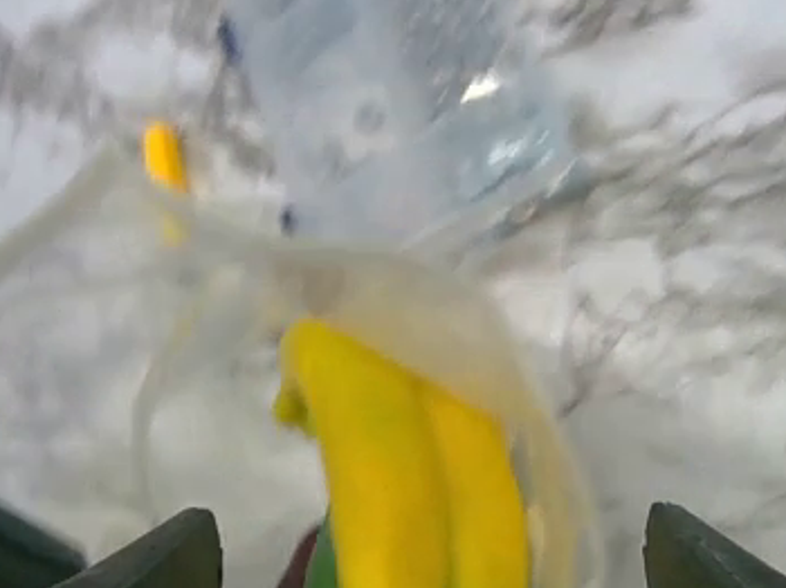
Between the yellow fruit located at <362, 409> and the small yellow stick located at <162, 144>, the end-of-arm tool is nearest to the yellow fruit.
